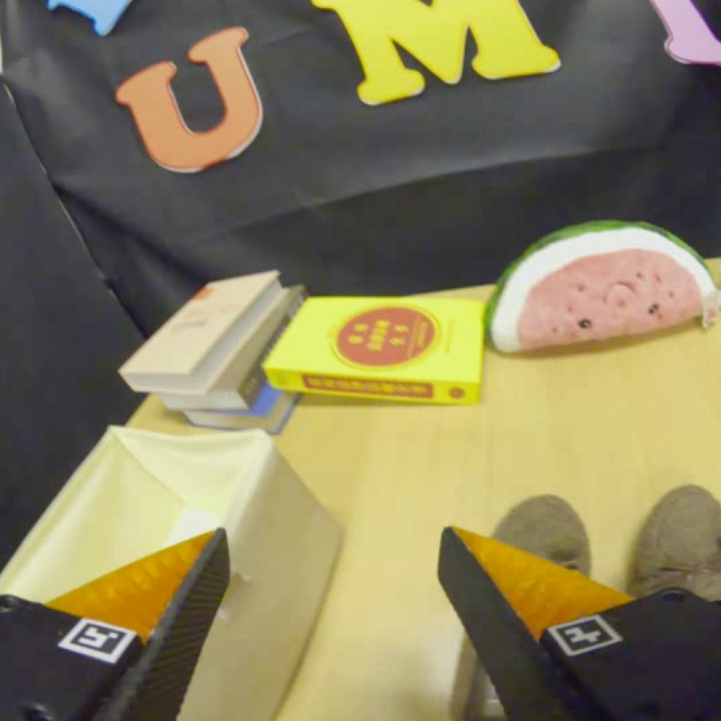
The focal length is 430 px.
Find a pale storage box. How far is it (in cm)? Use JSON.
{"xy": [163, 486], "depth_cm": 39.2}
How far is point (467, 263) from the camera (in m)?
0.78
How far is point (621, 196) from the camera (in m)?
0.62
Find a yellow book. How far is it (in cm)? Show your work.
Position in the image: (365, 346)
Edge pixels: (278, 342), (482, 353)
Size in the image = √((482 - 278)² + (353 - 342)²) = 204 px
Physical size ≈ 25.5 cm
Depth = focal length · physical size / size in the image = 430 · 25.5 / 204 = 53.8 cm
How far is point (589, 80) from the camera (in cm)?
50.3
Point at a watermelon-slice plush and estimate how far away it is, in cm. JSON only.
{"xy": [608, 279], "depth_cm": 42.2}
